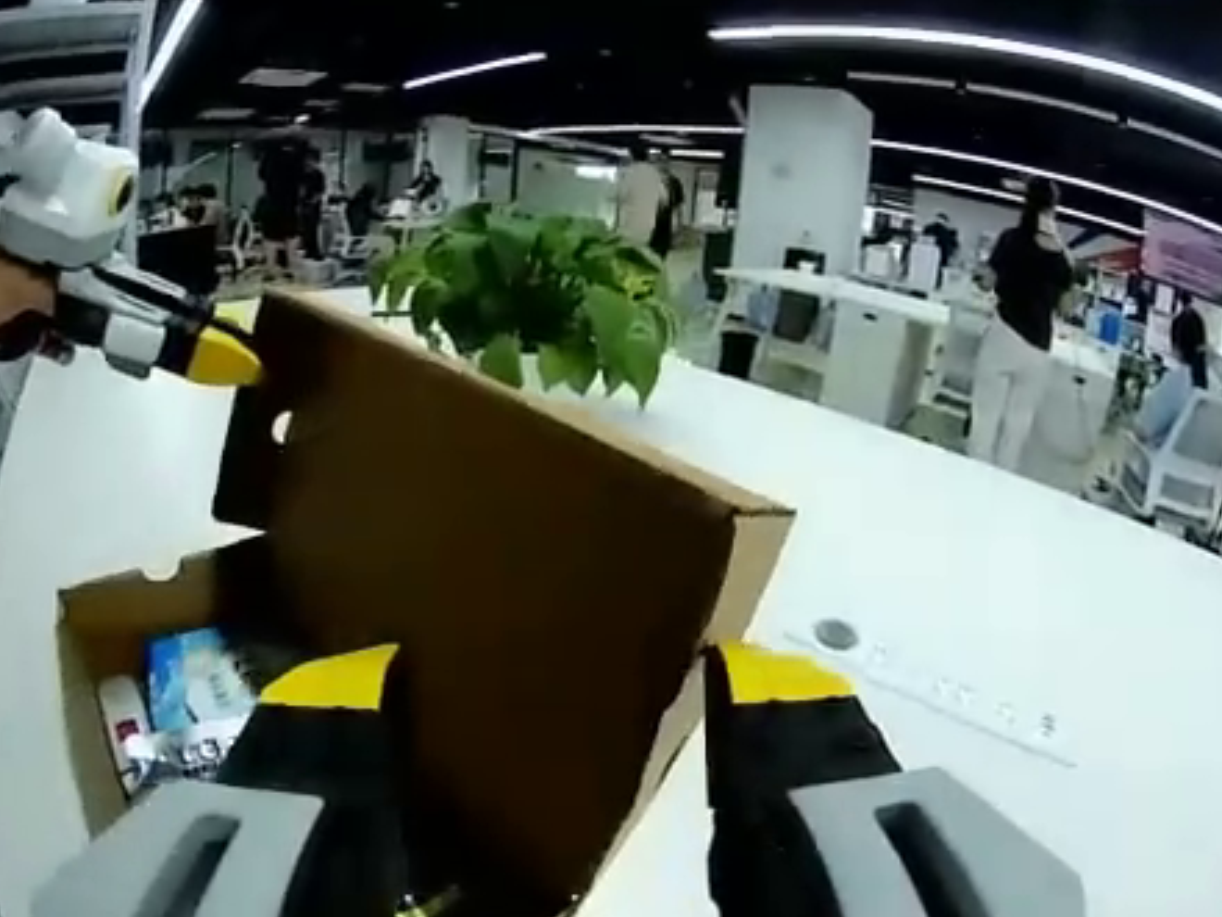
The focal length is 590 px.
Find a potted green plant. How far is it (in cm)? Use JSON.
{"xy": [509, 287], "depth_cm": 60.8}
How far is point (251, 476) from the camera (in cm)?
30.7
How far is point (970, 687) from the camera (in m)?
0.33
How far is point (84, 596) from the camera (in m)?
0.25
